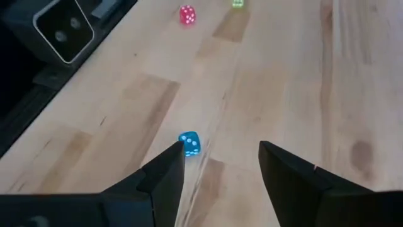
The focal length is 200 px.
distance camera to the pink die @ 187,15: 21.5 centimetres
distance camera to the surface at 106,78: 18.0 centimetres
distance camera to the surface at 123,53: 19.6 centimetres
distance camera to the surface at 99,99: 16.8 centimetres
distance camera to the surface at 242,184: 13.8 centimetres
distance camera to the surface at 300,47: 21.0 centimetres
